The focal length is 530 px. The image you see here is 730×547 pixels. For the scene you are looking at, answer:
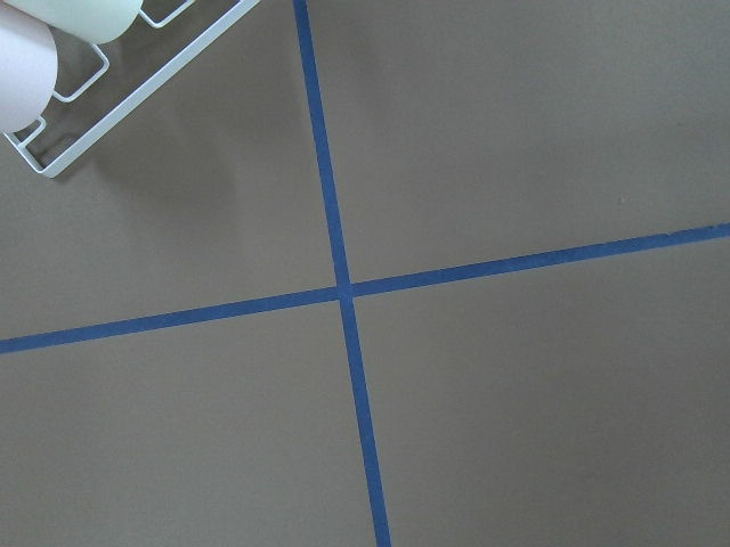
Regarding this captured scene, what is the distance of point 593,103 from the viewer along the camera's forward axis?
380 millimetres

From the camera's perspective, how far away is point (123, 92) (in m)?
0.391

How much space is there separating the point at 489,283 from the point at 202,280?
0.205 m

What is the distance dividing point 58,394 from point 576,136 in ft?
1.360

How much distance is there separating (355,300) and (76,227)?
21.0 centimetres

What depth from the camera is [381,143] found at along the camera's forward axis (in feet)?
1.257

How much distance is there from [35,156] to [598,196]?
408mm

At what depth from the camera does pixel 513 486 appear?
365 mm

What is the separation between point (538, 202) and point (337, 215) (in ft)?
0.471

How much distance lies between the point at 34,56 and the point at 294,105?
163 millimetres

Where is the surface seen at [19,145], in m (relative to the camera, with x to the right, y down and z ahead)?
(-0.250, -0.095, 0.382)

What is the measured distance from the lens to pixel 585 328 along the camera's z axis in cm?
37.0

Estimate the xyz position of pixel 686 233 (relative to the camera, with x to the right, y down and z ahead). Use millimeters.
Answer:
(225, -31, 371)

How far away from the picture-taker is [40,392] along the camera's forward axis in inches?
14.99

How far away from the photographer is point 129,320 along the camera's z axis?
1.252ft

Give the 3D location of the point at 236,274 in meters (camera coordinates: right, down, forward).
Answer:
(-0.092, -0.002, 0.381)

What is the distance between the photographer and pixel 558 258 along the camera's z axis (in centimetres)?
37.3

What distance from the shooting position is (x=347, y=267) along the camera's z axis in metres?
0.378
